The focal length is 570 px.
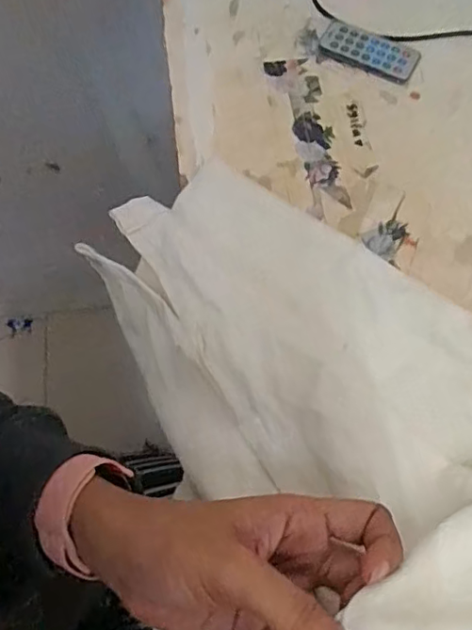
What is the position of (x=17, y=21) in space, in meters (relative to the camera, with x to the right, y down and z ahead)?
(-0.252, -0.339, 0.669)

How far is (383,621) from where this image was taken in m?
0.226

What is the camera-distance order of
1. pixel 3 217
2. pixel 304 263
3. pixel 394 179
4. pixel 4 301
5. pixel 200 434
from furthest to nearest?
pixel 4 301
pixel 3 217
pixel 394 179
pixel 304 263
pixel 200 434

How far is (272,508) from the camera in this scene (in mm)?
259

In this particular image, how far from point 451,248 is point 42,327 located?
3.152 feet

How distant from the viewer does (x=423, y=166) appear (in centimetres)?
46.1

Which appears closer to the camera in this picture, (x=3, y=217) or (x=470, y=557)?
(x=470, y=557)

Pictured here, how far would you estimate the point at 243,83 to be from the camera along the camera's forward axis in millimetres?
498

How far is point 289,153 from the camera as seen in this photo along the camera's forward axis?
462mm

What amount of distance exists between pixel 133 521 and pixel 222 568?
0.180ft

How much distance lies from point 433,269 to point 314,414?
16.4 cm

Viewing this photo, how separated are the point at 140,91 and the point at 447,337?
55.9cm

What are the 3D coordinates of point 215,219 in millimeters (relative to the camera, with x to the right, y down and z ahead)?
(-15, -70, 427)

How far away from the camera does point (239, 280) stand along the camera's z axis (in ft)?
1.300

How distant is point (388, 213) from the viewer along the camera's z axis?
0.442m

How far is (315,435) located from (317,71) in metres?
0.332

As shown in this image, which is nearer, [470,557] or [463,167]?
[470,557]

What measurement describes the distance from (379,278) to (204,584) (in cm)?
25.3

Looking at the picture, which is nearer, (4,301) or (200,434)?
(200,434)

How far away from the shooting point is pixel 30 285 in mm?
1124

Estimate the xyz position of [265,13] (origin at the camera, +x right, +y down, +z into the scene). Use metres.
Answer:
(0.027, -0.274, 0.527)

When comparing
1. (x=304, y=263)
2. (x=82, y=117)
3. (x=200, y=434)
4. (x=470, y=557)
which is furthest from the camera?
(x=82, y=117)

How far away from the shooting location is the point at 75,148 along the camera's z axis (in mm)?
843
